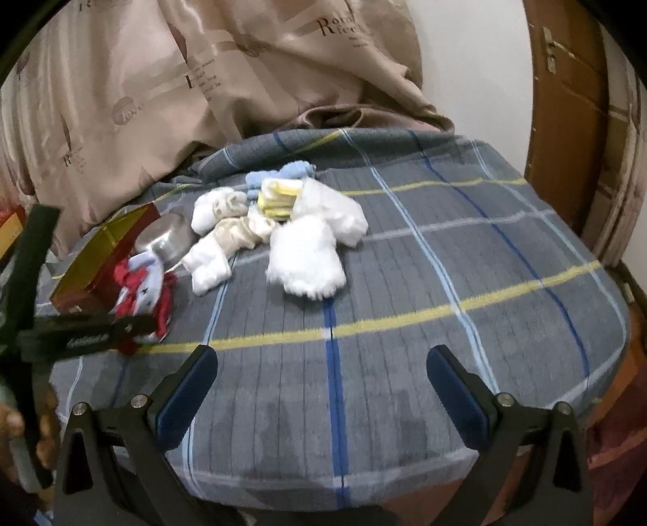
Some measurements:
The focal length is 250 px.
[request] What depth would a depth sensor at the camera report for pixel <214, 288>?
[reply] 24.2 cm.
[request] What's the distance from my viewpoint to pixel <191, 345>?
[reply] 19.1 cm.
[request] Give me the depth of pixel <304, 342>.
[reply] 17.9 cm.
[request] How far is pixel <279, 222> from me, looking through this camera?
[reply] 29.7 cm.
[request] what is distance of pixel <348, 212> to the camera
[reply] 24.1 cm.
